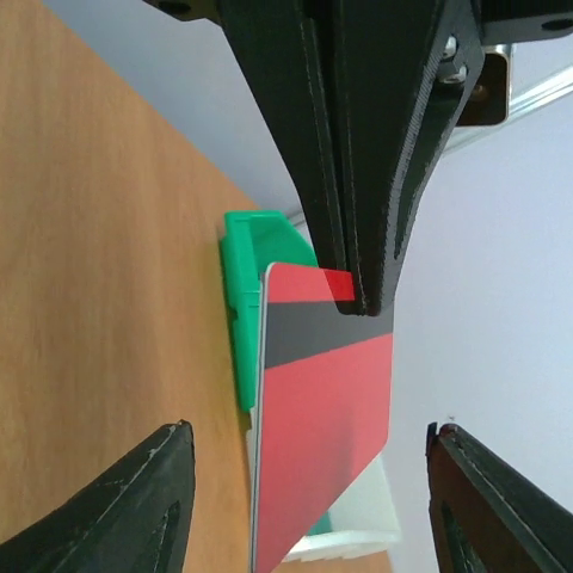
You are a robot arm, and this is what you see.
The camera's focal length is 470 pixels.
Find: distance between gripper tips and the card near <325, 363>. Report lengths in m. Round it. Return JSON. Answer: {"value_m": 0.02}
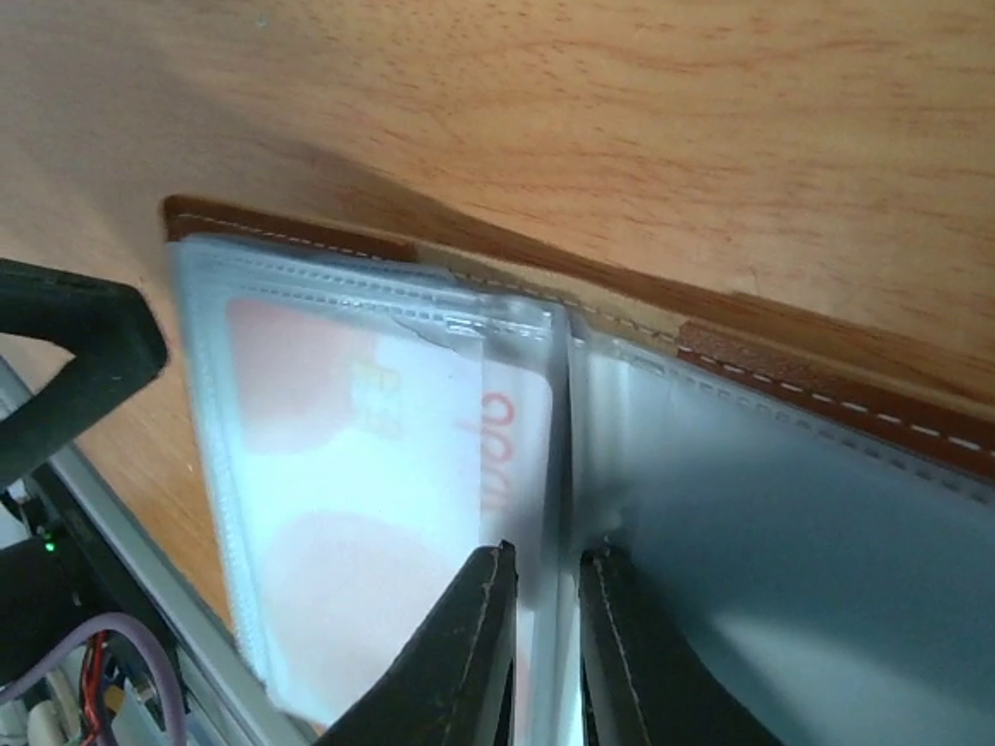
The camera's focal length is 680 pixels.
Find: distance between gripper tips and the card holder near <870, 554>. Report lengths in m. Round it. Return JSON. Answer: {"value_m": 0.05}
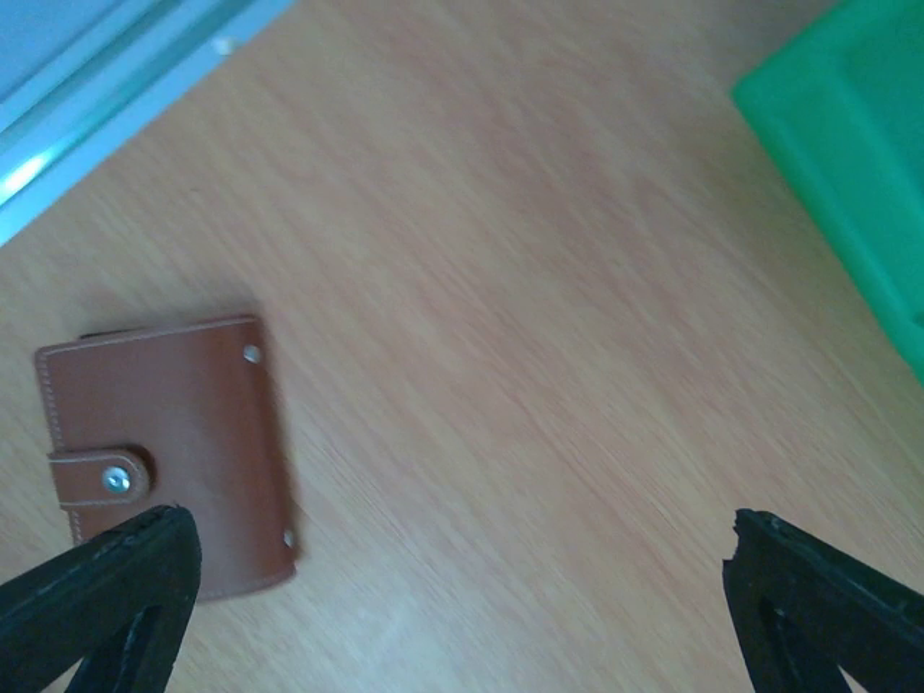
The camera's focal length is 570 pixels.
Find: distance between gripper tips and the brown card holder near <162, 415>. Report lengths in m. Round it. Return JSON. Answer: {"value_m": 0.16}
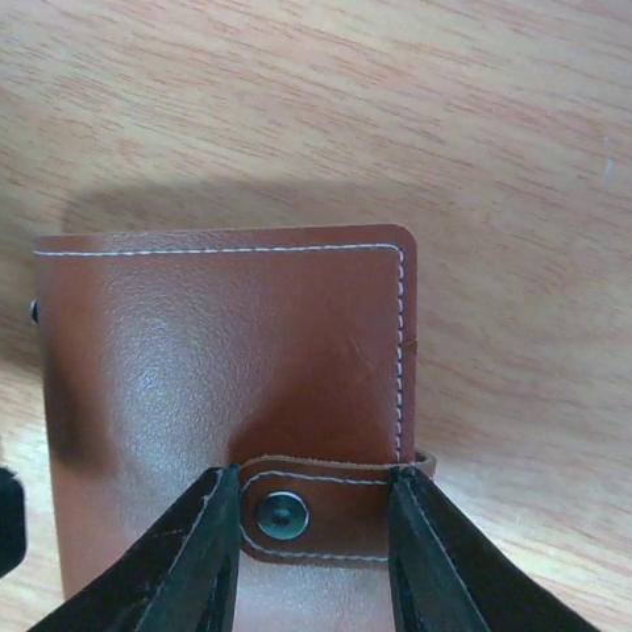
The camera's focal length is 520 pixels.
Find: distance between gripper tips and the brown card holder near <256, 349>. Report lengths in m. Round it. Return JSON. Answer: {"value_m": 0.03}
